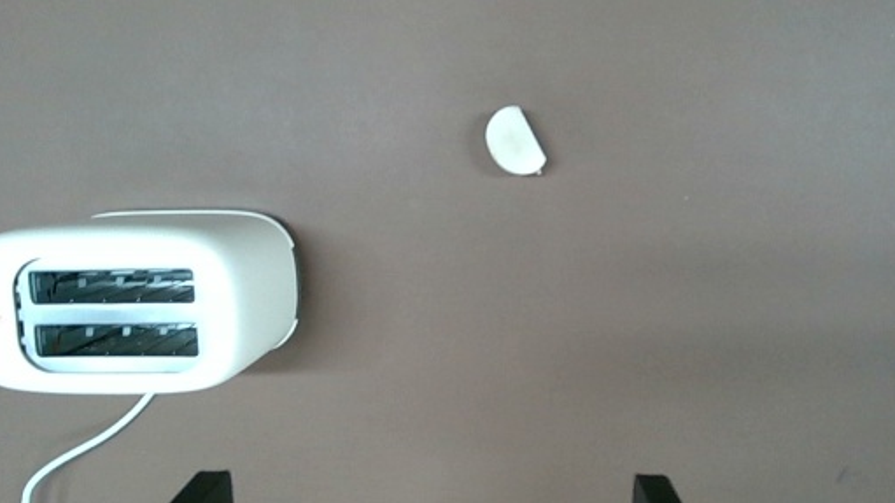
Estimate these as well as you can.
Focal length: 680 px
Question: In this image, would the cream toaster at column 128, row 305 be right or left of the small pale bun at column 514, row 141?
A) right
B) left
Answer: B

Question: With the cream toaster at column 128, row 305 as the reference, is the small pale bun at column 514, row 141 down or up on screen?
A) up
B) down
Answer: A

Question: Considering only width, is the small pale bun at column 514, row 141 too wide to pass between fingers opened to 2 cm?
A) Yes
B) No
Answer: A

